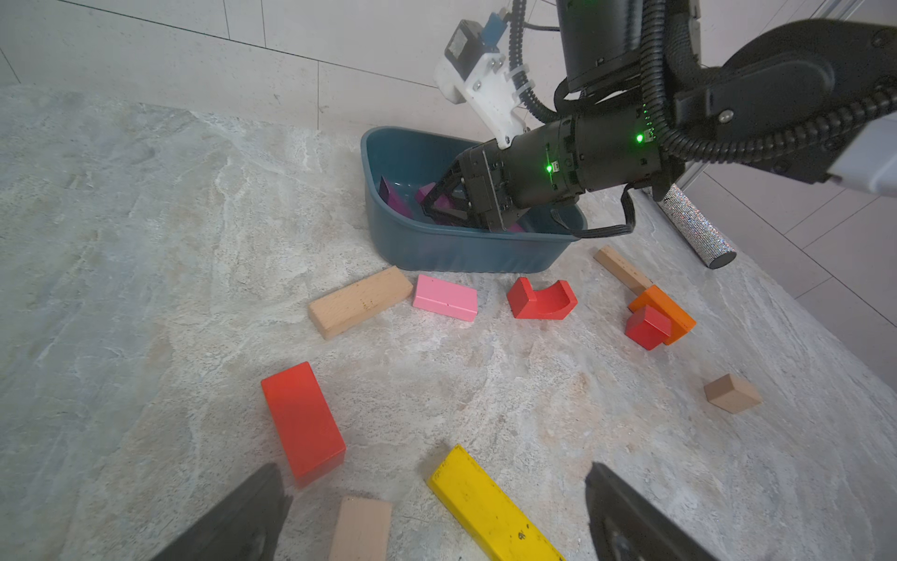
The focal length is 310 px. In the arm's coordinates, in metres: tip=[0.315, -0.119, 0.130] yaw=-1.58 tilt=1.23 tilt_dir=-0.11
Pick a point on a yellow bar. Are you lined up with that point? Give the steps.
Yellow bar: at (490, 506)
Where the gripper would land if lowered vertically: (385, 525)
Gap right in the picture ≈ 0.065 m
Gap up in the picture ≈ 0.012 m
Picture right, in the arm's axes = (cos(yaw), sin(yaw)) = (cos(-1.58), sin(-1.58)) = (-0.009, -1.000)
Picture up, in the arm's axes = (-sin(yaw), cos(yaw)) = (1.000, -0.009)
Move = gap right × picture right + gap up × picture up = 0.065 × (-0.009, -1.000) + 0.012 × (1.000, -0.009) = (0.011, -0.065) m
Target = tip + move = (0.315, -0.119) + (0.011, -0.065) = (0.326, -0.184) m
Length of the move = √(0.011² + (-0.065)²) = 0.066 m
Lined up (within 0.02 m)? 0.066 ≥ 0.02, so no
